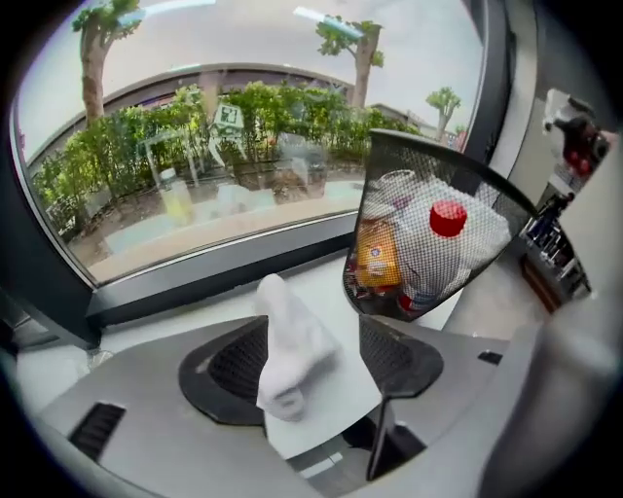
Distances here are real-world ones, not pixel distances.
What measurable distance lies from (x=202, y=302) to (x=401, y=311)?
30.0cm

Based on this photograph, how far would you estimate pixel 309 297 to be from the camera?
232 millimetres

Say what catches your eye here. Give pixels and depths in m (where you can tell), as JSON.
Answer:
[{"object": "white cloth", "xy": [289, 343], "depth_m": 0.164}, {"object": "black mesh trash bin", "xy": [389, 160]}]

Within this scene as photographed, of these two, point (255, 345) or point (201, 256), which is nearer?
point (255, 345)

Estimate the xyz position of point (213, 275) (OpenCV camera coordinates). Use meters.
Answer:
(-0.143, 0.041, 0.186)

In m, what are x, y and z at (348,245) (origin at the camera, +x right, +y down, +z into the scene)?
(0.076, -0.004, 0.315)

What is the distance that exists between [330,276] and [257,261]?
0.430 feet

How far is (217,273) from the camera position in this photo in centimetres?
18.8

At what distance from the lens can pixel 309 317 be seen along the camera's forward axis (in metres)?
0.20

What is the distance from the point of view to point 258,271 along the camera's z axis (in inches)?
9.02

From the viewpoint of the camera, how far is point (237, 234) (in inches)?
9.52

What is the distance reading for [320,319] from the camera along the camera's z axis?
20.6 centimetres

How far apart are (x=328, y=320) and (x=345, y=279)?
72mm

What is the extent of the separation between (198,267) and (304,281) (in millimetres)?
174

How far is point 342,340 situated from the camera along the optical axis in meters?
0.18

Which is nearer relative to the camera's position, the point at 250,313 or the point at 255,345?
the point at 255,345

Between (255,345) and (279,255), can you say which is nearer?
(255,345)

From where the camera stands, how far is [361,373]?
0.502ft
